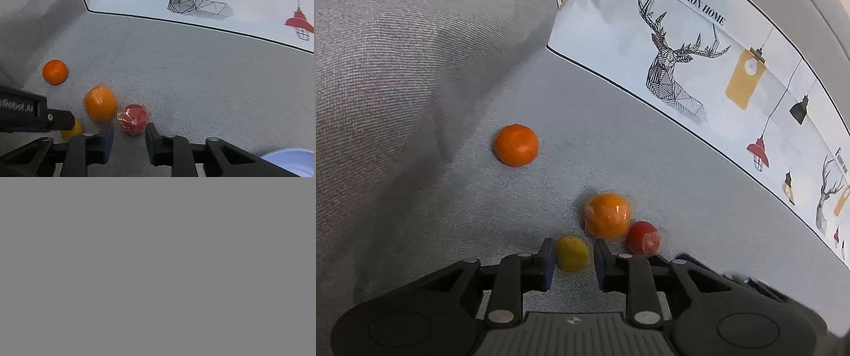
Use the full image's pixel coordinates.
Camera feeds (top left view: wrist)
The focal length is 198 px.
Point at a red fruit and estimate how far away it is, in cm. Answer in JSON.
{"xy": [134, 119], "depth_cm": 19.8}
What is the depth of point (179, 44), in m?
0.291
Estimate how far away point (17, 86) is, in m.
0.265
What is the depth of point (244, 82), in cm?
22.8
